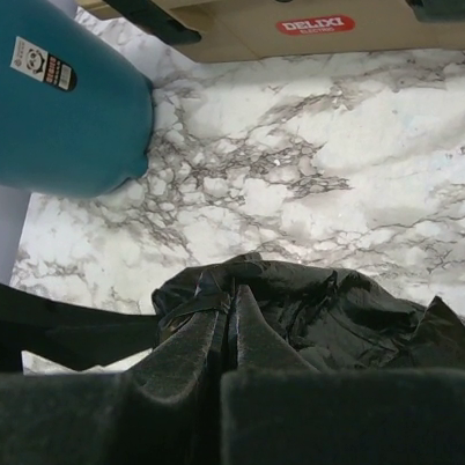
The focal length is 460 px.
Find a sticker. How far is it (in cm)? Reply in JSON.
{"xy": [31, 60], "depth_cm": 42.8}
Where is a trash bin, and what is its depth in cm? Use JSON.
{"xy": [0, 93], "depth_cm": 41.3}
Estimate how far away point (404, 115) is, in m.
0.421
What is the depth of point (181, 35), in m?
0.434
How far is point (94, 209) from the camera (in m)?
0.646
